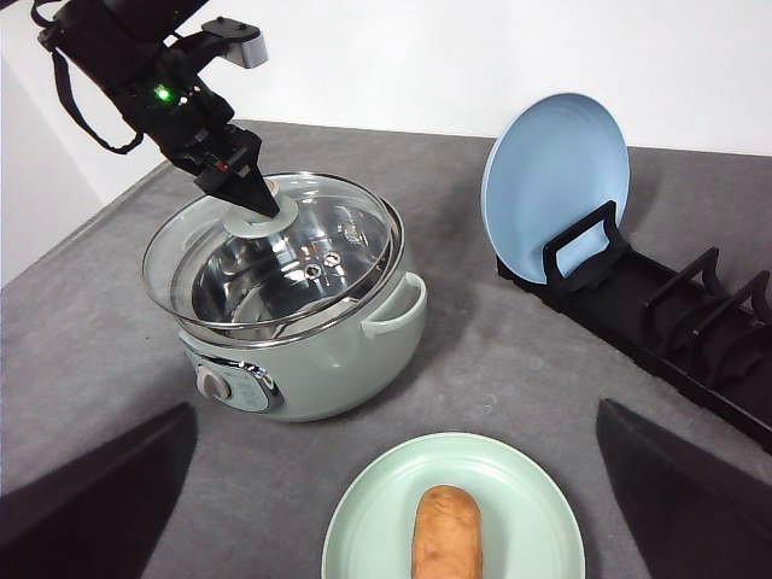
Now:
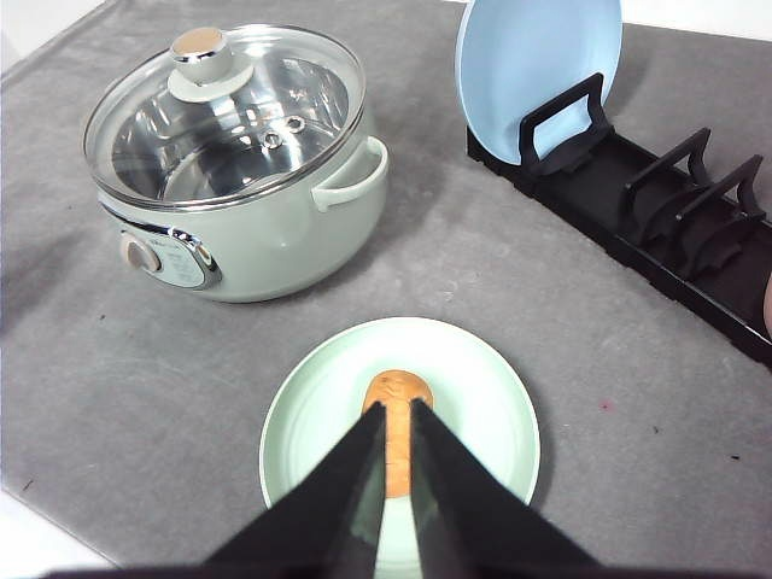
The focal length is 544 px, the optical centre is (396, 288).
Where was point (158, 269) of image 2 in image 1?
[228, 396]
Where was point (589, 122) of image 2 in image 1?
[607, 242]
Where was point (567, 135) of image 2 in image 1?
[588, 255]
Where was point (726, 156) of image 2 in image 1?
[740, 265]
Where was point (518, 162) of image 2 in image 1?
[544, 281]
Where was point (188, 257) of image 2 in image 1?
[255, 385]
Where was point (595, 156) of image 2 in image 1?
[616, 271]
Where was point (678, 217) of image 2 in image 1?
[695, 332]
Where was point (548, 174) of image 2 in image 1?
[573, 291]
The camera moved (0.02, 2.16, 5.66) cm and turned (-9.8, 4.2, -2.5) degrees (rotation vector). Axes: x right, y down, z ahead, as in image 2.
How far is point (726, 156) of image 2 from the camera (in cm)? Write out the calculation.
Same point in image 1: (740, 265)
Lens distortion: small
Without the rotation = (740, 265) rotated by (9.8, -4.2, 2.5) degrees = (695, 187)
Shift in x = 695 - 726 = -31 px
Pixels from centre = 695 - 396 = 299 px
Depth = (focal length · move right - pixels from centre · move ahead) / shift = (544 · 0.02 - 299 · 5.66) / (-31) = (10.88 - 1692.34) / (-31) = -1681.46 / (-31) = 54.2 cm
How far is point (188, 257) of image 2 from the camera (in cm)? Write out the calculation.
Same point in image 1: (255, 385)
Lens distortion: small
Without the rotation = (255, 385) rotated by (9.8, -4.2, 2.5) degrees = (212, 285)
Shift in y = 285 - 257 = 28 px
Pixels from centre = 285 - 288 = -3 px
Depth = (focal length · move down - pixels from centre · move ahead) / shift = (544 · 2.16 - (-3) · 5.66) / 28 = (1175.04 - (-16.98)) / 28 = 1192.02 / 28 = 42.6 cm
